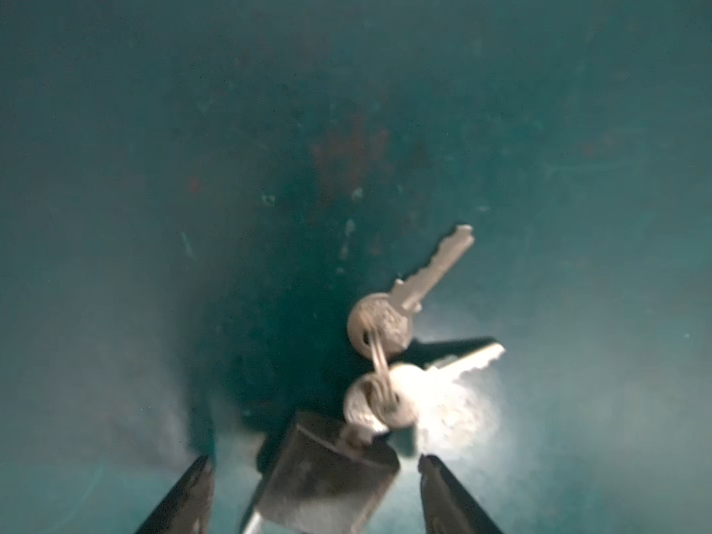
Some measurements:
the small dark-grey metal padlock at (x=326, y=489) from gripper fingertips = 0.2 inches
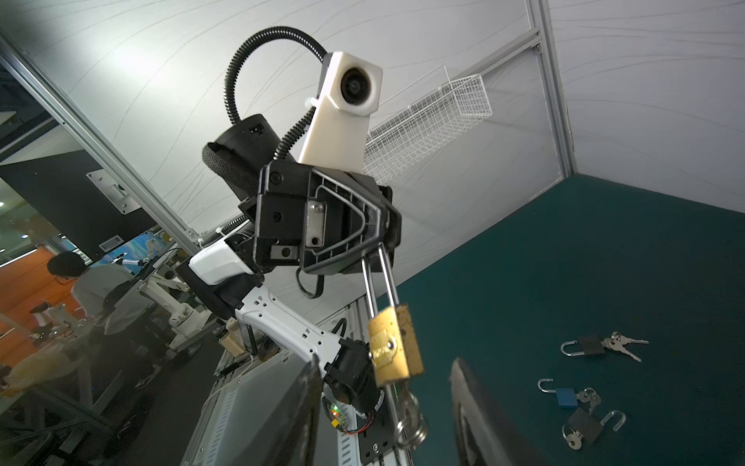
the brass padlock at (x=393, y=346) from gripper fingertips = 0.7 inches
